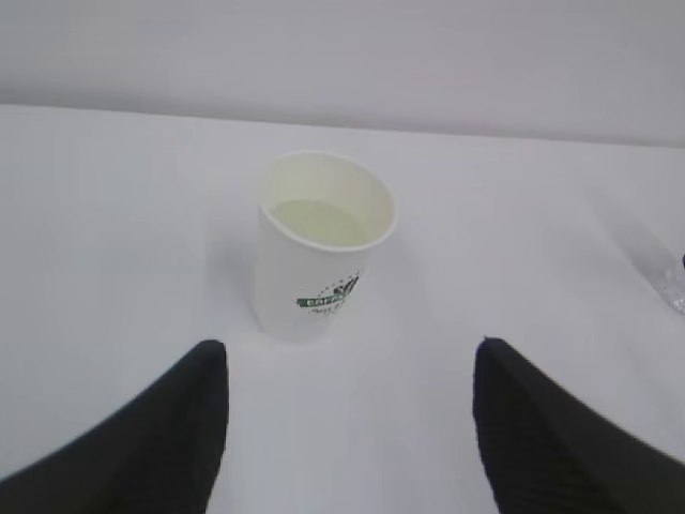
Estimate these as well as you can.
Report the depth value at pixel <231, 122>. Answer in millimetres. ~540 millimetres
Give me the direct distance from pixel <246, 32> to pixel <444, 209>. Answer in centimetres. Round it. ~25 centimetres
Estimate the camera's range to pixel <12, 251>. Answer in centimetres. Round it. ~37 centimetres
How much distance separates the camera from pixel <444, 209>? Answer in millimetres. ~514 millimetres
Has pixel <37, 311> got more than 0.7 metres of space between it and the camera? No
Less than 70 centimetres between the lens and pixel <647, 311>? Yes
